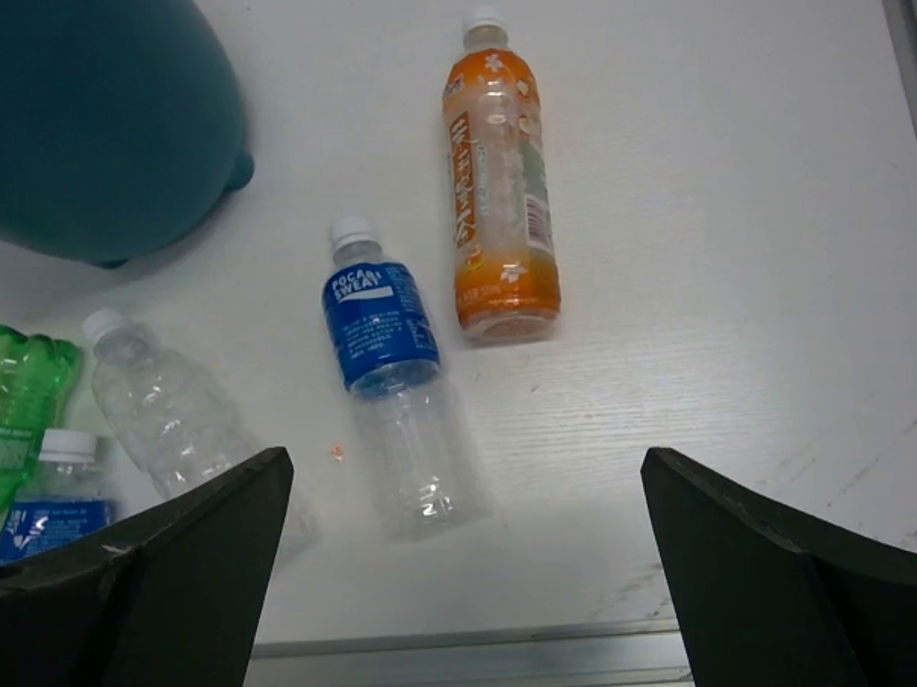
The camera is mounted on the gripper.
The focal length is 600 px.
**Question:** After rotating the picture half a turn, is the blue-labelled bottle seen at (415, 442) on the left or right of the green bottle seen at (29, 374)?
**Answer:** Left

**Question:** Which direction, right or left, should a viewer glance to move from the orange bottle seen at (506, 273) over to the green bottle seen at (29, 374) in this picture?
**Answer:** Left

